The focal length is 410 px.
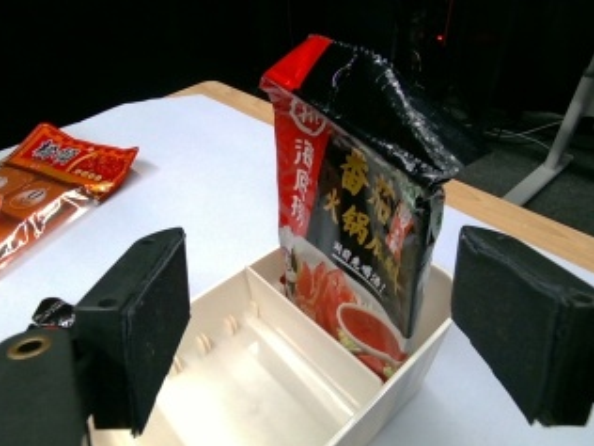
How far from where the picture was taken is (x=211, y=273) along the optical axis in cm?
37.2

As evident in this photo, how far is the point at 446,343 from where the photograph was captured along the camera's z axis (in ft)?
1.027

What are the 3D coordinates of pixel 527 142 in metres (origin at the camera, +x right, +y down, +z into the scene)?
(1.003, -0.353, 1.805)

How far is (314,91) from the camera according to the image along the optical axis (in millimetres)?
191

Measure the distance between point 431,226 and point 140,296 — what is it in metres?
0.113

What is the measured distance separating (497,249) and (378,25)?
63.82 inches

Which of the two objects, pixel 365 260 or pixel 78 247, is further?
pixel 78 247

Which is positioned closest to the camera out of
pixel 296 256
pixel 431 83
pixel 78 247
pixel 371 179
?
pixel 371 179

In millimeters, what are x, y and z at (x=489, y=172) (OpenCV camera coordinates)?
(768, -203, 1651)

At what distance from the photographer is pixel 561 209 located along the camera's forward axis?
1450 millimetres

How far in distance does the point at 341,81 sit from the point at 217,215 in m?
0.282

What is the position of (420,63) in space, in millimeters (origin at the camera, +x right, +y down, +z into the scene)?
(562, -732, 1883)

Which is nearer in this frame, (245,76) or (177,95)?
(177,95)

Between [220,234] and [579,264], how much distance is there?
0.342m

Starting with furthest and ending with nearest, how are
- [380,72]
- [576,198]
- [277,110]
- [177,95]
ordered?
1. [576,198]
2. [177,95]
3. [277,110]
4. [380,72]

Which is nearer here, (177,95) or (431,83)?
(177,95)

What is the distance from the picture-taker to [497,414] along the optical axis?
272 mm

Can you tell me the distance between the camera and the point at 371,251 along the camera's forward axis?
213 mm

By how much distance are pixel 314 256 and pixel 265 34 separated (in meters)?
1.461

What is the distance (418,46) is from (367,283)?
6.171 feet

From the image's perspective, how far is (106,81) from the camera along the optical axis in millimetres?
1157

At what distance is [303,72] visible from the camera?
202 mm

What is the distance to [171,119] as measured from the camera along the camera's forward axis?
610 mm
